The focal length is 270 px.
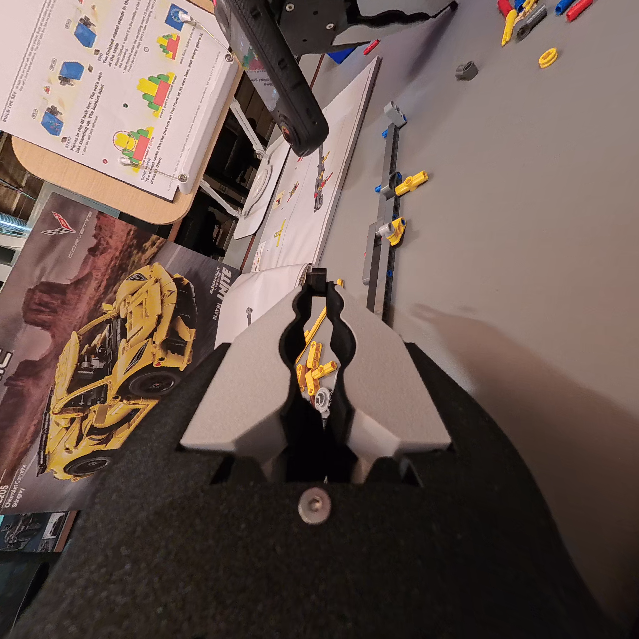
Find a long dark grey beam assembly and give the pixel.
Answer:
[388, 218]

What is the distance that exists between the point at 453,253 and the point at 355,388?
0.124 meters

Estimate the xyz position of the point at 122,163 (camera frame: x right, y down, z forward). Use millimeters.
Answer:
(-287, -228, 391)

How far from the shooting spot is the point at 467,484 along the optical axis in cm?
5.7

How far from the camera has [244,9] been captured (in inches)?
6.77

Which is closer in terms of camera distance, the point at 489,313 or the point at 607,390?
the point at 607,390

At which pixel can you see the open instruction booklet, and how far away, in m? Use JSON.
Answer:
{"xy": [304, 193], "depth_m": 0.360}

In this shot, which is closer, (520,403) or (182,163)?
(520,403)

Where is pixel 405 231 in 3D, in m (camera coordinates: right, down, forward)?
(0.063, -0.065, 0.198)

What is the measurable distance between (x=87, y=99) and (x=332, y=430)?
1.800 feet

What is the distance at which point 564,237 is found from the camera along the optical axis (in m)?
0.120

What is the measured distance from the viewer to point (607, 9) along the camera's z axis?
13.5 cm

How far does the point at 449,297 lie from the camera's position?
0.506 ft

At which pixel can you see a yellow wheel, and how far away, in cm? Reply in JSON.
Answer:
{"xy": [548, 57], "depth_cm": 14.7}

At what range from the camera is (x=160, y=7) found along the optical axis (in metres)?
0.387

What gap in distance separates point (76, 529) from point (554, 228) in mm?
188

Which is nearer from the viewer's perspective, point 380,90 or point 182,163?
point 380,90

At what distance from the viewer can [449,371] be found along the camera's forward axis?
0.142m

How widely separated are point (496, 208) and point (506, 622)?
0.168 metres

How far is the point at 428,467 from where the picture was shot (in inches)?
2.35
